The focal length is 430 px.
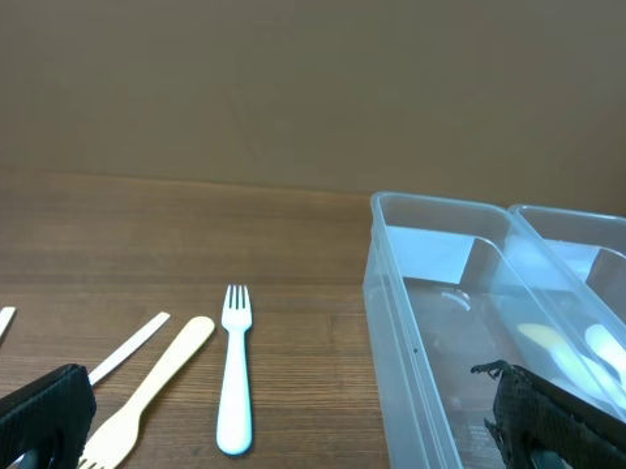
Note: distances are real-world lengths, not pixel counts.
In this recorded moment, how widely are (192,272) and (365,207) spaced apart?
281mm

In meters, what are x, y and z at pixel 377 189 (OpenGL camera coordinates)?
(0.096, 0.067, -0.638)

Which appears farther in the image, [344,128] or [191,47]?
[344,128]

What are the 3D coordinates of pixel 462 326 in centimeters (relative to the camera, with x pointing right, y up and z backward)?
(13.9, -8.6, -39.9)

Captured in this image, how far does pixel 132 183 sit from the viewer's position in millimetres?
569

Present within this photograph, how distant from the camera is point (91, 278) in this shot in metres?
0.385

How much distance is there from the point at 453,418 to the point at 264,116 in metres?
0.423

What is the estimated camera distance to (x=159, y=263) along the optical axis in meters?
0.420

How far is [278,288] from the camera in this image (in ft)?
1.350

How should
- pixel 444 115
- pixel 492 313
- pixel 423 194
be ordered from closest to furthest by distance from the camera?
pixel 492 313 < pixel 444 115 < pixel 423 194

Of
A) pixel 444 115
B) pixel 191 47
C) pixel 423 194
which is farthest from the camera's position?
pixel 423 194

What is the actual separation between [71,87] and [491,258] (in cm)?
53.4

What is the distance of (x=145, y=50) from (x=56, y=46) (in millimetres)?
105

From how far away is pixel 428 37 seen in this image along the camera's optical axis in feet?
1.747

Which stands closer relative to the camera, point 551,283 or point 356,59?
point 551,283

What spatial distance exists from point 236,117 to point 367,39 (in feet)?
0.633

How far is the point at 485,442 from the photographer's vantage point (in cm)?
29.2

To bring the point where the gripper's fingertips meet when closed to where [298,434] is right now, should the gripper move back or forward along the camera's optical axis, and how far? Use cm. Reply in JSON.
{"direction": "forward", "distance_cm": 18.3}

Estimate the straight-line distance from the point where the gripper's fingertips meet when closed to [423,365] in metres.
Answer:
0.138

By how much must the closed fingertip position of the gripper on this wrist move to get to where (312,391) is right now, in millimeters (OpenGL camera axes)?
(4, -81, -215)

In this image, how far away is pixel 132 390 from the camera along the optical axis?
11.34 inches

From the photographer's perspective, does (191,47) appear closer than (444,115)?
Yes

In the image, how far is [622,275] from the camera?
42.2cm

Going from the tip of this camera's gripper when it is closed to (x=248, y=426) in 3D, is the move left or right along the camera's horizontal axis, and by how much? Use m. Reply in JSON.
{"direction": "left", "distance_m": 0.037}

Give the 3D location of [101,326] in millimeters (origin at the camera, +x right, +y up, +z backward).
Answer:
(-172, -75, -335)

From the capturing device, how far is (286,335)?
1.171 feet

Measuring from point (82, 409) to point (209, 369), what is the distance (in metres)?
0.234
